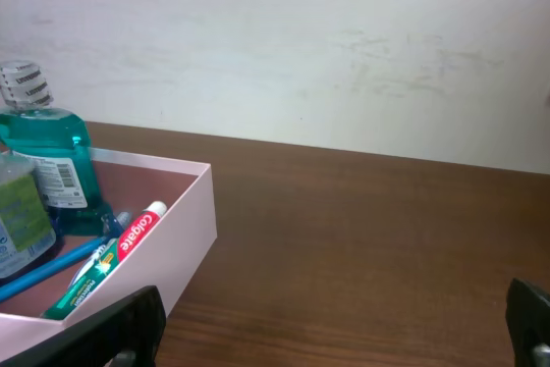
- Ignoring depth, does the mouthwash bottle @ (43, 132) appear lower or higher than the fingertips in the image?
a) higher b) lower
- a
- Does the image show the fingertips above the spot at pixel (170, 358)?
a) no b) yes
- b
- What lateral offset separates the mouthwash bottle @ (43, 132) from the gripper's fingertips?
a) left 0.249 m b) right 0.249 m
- a
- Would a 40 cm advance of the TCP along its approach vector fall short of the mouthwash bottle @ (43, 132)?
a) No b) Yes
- a
